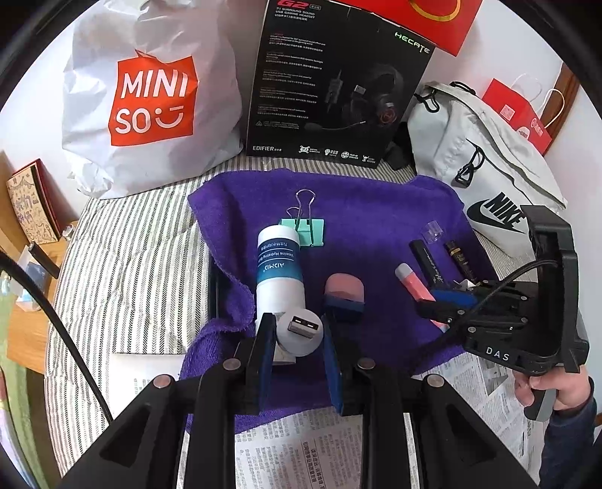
From where the picture was taken, the surface at [126, 348] is about fourteen centimetres away.
Between the surface at [263, 330] and the surface at [300, 167], the object deeper in the scene is the surface at [300, 167].
The 3D distance between the surface at [144, 130] and the surface at [263, 330] comes to twenty centimetres.
The scene depth at the surface at [280, 285] is sixteen centimetres.
Weighing the surface at [144, 130] against the surface at [369, 236] for camera distance, the nearer is the surface at [144, 130].
In the real scene, the surface at [432, 120] and the surface at [300, 167] are separated by twenty-three centimetres, point to point.
The range from the camera to the surface at [432, 120] is twenty-seven centimetres.
